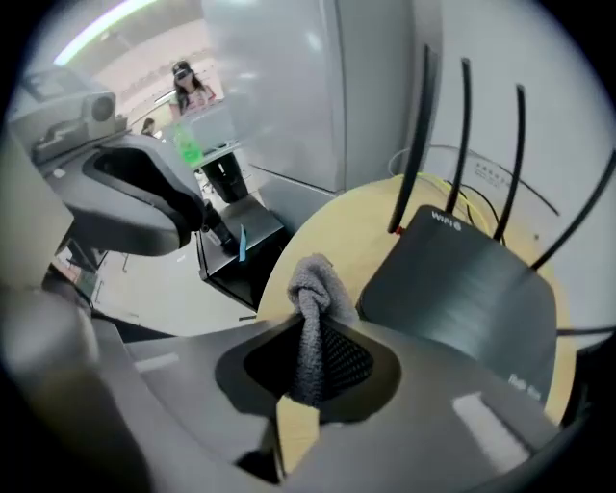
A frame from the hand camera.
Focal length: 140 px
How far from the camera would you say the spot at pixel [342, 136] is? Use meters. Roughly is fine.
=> The camera is separated from the spot at pixel [342, 136] by 0.24 m.
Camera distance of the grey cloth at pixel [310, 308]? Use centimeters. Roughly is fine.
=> From where the picture was taken, the grey cloth at pixel [310, 308] is about 10 cm away.
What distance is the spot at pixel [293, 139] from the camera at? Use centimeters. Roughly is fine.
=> Looking through the camera, the spot at pixel [293, 139] is about 30 cm away.
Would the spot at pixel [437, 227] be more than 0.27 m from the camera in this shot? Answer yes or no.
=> no
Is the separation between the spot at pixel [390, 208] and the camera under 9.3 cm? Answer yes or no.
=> no
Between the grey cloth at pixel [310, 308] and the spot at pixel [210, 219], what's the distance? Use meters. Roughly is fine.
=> The vector from the grey cloth at pixel [310, 308] to the spot at pixel [210, 219] has a length of 0.53 m.
